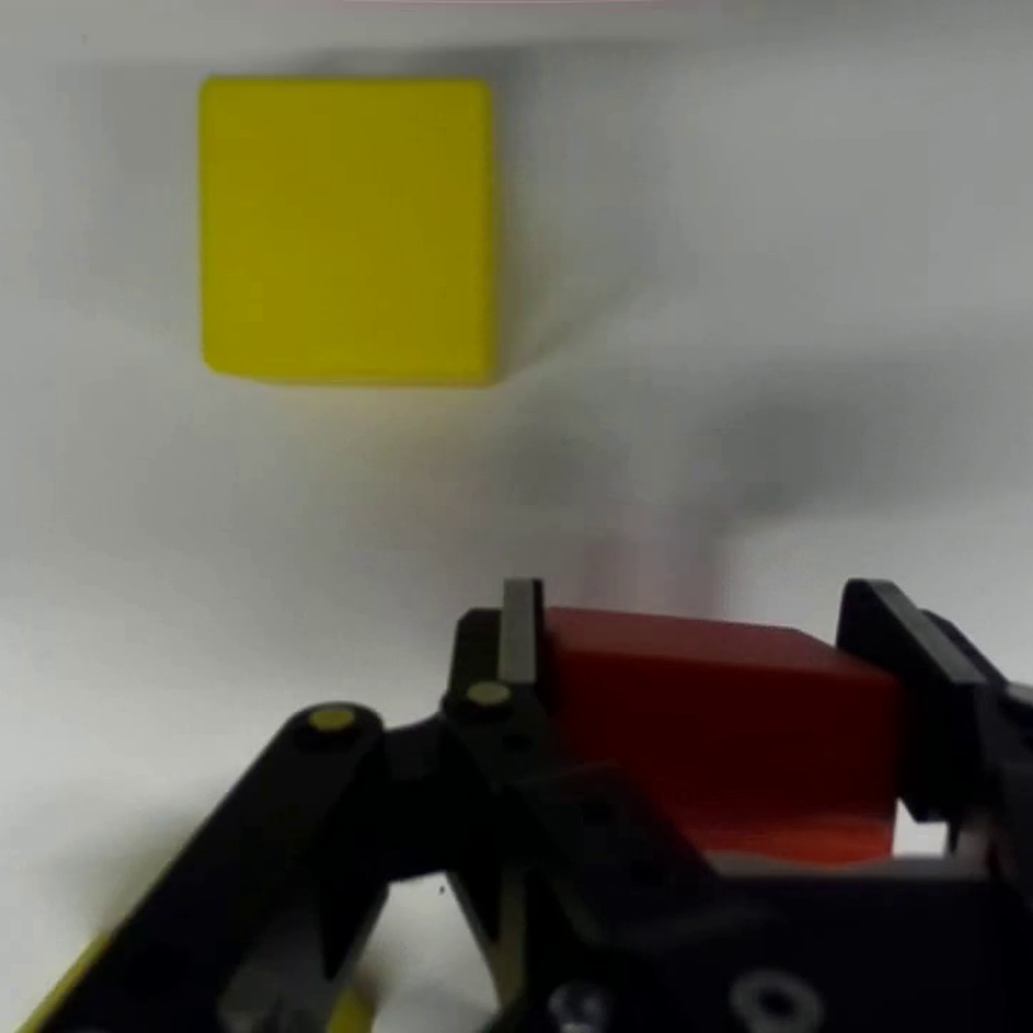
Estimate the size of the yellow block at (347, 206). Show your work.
Real size: about 5.0 cm
Edges: (347, 81), (347, 382)
Apparent size = 382 - 81 = 301 px
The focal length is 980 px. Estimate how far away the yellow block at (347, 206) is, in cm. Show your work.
Distance from the camera = focal length * real size / apparent size = 980 * 5.0 / 301 = 16.3 cm
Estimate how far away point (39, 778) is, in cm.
22.6
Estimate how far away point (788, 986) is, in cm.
7.1
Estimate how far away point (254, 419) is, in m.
0.219
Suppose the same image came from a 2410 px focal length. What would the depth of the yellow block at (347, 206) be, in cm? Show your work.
Distance from the camera = focal length * real size / apparent size = 2410 * 5.0 / 301 = 40.0 cm
